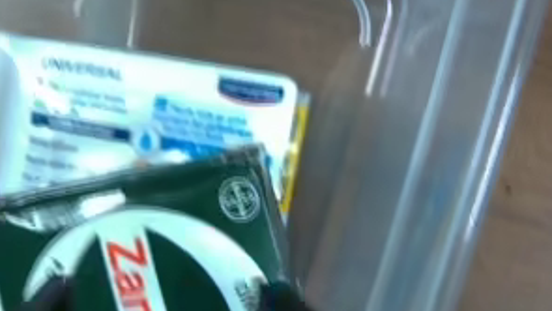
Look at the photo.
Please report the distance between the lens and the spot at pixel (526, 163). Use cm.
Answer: 23cm.
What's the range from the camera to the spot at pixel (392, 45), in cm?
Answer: 22cm.
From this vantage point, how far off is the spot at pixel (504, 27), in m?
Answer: 0.22m.
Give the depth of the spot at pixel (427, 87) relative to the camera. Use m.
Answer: 0.22m.
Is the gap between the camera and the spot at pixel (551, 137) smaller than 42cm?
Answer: Yes.
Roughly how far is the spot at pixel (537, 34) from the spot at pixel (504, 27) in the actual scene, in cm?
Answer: 1cm.
